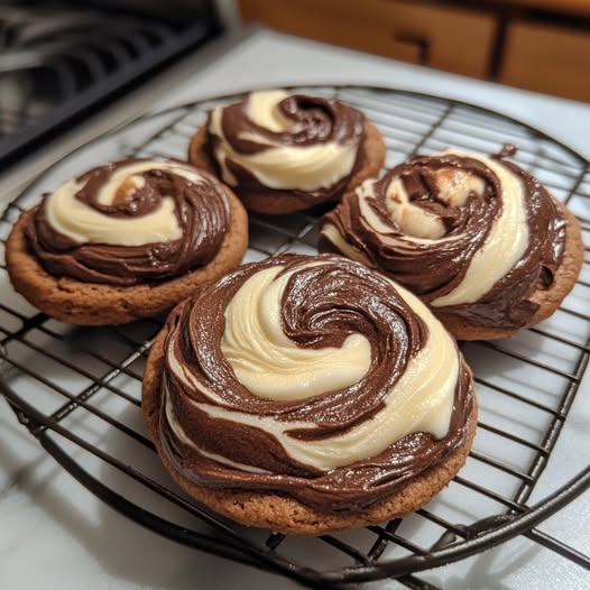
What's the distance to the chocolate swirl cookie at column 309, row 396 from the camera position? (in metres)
0.264 m.
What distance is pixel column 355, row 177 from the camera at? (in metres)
0.370 m.
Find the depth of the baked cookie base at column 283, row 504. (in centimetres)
25.6 cm.
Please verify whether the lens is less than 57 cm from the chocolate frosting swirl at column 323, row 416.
Yes.
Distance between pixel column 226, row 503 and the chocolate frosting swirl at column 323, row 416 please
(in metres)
0.034 m.
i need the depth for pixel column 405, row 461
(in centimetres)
25.7 cm.
